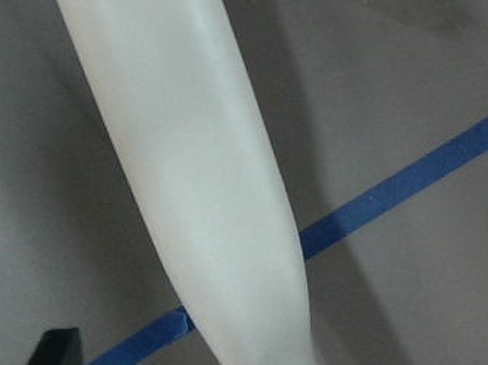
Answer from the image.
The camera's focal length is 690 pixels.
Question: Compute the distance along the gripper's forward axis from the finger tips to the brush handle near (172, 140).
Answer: 1.8 centimeters

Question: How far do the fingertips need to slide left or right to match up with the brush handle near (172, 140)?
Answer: left 2.8 centimeters

